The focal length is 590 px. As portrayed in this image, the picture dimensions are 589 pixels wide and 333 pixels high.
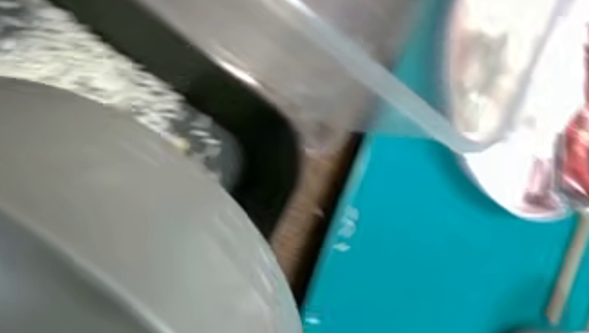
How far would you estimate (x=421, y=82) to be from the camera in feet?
1.059

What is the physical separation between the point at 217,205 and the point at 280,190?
0.169 metres

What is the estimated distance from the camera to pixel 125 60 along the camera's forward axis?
0.253 metres

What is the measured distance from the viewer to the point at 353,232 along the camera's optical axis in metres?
0.325

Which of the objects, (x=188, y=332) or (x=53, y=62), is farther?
(x=53, y=62)

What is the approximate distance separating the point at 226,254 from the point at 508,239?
1.156ft

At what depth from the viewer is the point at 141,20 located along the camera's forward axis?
0.230 m

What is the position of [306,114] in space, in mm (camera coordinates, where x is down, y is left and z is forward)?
(-24, -6, 285)

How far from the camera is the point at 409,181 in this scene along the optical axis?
0.346 m

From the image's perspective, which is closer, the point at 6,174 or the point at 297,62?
the point at 6,174

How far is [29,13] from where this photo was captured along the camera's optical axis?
0.235 metres

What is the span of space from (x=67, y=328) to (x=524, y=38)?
0.210 m

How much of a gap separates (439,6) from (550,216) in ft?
0.529

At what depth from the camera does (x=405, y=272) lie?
34.7 centimetres

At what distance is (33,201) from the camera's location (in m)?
0.064

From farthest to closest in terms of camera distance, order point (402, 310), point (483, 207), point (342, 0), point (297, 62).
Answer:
point (483, 207)
point (402, 310)
point (342, 0)
point (297, 62)

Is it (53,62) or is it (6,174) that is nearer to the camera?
(6,174)

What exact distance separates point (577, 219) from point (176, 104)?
32.7 centimetres

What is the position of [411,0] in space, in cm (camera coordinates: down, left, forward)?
(-8.9, -6.4, 33.0)

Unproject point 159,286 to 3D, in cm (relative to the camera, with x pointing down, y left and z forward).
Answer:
(1.4, 1.5, 6.7)

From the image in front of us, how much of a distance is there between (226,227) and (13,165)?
3.3 centimetres

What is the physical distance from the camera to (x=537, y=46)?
0.245 metres

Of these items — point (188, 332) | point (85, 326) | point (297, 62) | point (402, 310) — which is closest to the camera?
point (188, 332)
